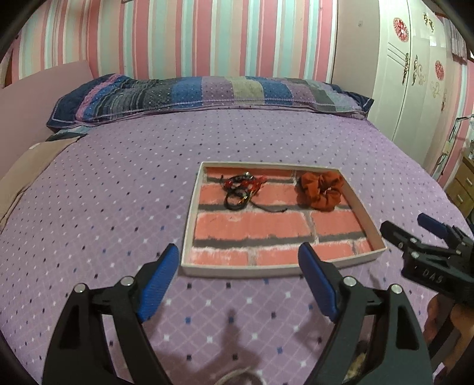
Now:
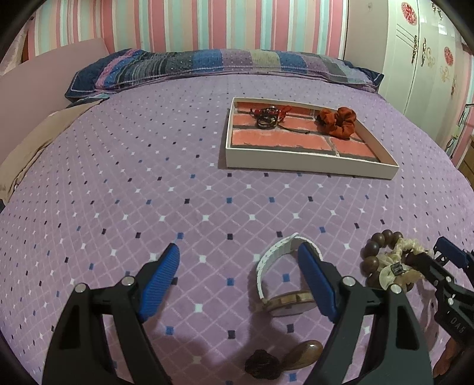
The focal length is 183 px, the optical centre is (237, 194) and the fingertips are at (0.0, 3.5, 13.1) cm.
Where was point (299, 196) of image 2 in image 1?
[261, 312]
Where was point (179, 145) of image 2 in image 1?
[140, 233]
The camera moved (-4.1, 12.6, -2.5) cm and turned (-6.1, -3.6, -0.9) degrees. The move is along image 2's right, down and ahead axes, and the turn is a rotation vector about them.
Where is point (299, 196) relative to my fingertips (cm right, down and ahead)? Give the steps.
Same point in image 1: (261, 312)
Lens distortion: too large to triangulate
Depth by eye ~ 23.1 cm
Right of the camera ~ 8.2 cm
Down from the camera ~ 0.3 cm
From the fingertips = (right, down, depth) - fingertips = (8.2, 0.3, 23.1) - (0.0, 3.5, 13.1) = (8.2, -3.2, 10.0) cm
Between the fingers? no
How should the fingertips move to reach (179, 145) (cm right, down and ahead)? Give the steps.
Same point in image 1: (140, 233)
Lens distortion: too large to triangulate
Depth by eye ~ 31.7 cm
Right of the camera ~ -10.7 cm
Down from the camera ~ -9.0 cm
From the fingertips = (right, down, depth) - fingertips = (-10.7, -9.0, 31.7) - (0.0, 3.5, 13.1) = (-10.7, -12.5, 18.6) cm
Between the fingers? no
